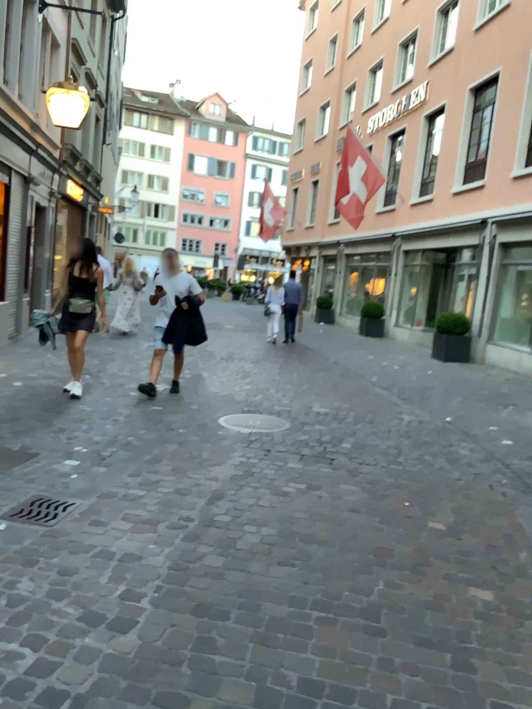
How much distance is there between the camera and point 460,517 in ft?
12.2

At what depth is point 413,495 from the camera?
405 centimetres

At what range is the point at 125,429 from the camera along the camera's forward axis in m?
4.99

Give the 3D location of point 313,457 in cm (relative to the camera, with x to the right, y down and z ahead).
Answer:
(39, 90, 486)

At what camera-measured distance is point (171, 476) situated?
399cm

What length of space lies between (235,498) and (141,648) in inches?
62.7

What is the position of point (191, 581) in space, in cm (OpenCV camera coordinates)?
(-32, 103, 261)

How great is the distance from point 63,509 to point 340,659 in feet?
5.88

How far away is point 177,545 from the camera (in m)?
2.94

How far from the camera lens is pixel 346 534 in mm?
3285

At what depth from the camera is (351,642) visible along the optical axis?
7.48 ft

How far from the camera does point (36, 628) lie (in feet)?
7.13

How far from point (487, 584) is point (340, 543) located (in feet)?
2.43

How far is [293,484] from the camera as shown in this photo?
4074 mm

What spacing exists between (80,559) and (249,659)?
3.28ft

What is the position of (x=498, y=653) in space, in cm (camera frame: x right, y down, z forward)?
(92, 121, 233)
